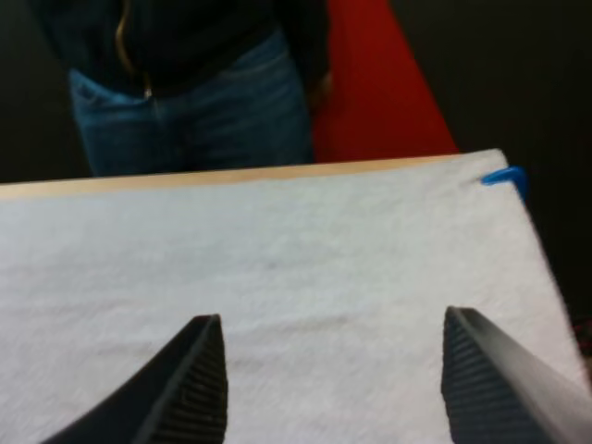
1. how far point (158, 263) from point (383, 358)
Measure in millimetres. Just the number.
307
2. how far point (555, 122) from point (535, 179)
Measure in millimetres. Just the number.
127
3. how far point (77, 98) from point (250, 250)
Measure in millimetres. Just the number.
434
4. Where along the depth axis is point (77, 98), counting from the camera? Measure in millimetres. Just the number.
900
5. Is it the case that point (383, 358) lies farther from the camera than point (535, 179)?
no
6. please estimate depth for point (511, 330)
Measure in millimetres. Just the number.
531
